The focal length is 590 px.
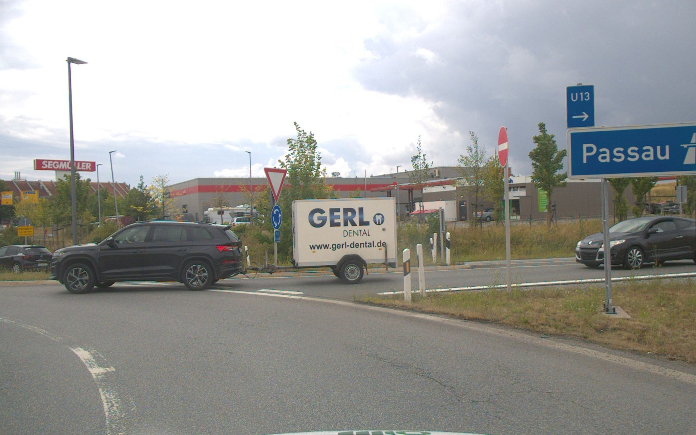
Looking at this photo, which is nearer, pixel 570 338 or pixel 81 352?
pixel 81 352

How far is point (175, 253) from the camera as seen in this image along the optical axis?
46.6 ft

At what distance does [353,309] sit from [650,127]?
5505mm

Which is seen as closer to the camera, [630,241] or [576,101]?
[576,101]

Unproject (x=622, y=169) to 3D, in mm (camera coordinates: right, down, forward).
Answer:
(4138, -651, 9025)

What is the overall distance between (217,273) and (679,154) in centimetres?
1009

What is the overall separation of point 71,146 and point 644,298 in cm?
1777

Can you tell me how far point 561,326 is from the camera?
321 inches

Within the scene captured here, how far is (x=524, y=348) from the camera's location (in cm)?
682

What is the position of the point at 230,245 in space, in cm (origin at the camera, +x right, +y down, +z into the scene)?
(-301, 74, 1431)

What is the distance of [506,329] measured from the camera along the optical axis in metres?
8.11

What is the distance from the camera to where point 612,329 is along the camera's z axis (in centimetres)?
797

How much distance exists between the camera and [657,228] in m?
16.4

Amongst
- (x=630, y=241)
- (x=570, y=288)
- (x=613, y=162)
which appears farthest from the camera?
(x=630, y=241)

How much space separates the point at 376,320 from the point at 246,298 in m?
4.07

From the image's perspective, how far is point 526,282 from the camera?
42.7 ft

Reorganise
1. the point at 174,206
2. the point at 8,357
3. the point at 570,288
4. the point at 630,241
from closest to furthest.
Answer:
the point at 8,357 < the point at 570,288 < the point at 630,241 < the point at 174,206

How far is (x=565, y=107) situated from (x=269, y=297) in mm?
6818

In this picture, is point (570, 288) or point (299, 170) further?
point (299, 170)

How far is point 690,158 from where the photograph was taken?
8.78 meters

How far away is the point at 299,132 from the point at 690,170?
86.1ft

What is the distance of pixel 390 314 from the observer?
9585 millimetres

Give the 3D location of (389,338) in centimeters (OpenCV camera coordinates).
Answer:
(46, 154, 761)
